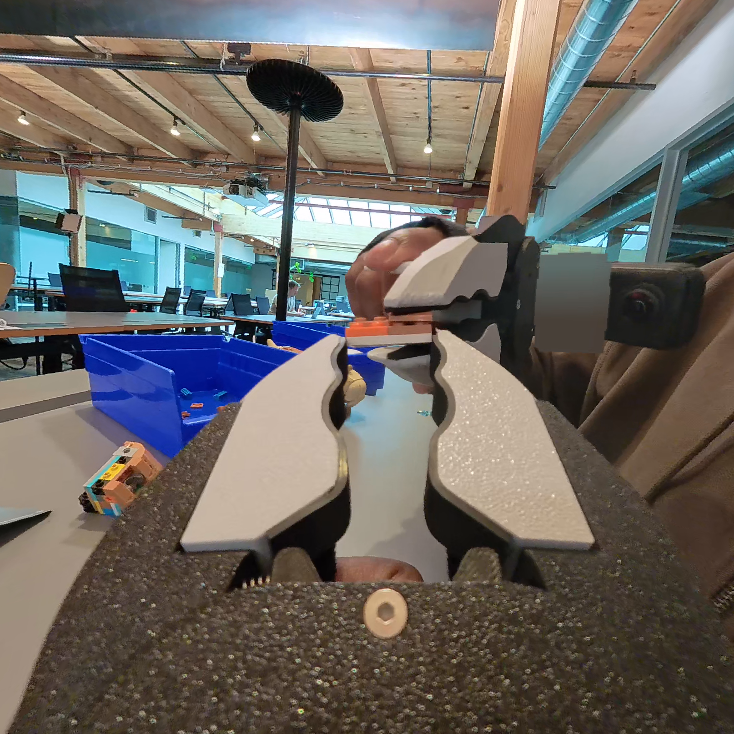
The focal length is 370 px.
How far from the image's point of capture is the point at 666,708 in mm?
40

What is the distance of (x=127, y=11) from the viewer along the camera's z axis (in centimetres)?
214.0

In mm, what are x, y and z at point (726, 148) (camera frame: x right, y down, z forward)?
(2407, -1452, 2276)

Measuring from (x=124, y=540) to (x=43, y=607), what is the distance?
0.231 meters

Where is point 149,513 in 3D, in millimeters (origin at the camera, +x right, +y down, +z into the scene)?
(-39, 27, 70)

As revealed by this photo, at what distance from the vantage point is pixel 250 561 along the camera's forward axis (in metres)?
0.064

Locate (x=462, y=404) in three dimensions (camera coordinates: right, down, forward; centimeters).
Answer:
(2.5, 0.9, 9.1)

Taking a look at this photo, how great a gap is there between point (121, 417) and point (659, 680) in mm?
562

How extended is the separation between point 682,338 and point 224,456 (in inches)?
8.46

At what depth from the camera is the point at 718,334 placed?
0.819 feet

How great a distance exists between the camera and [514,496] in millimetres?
68

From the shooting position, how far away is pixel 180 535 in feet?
0.216

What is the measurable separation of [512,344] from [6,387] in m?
0.755

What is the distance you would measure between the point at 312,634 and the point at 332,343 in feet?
0.270

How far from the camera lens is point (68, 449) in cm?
41.8

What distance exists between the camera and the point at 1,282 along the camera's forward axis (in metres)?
1.736

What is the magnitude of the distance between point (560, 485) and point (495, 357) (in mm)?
136

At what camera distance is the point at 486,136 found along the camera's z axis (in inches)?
184.78
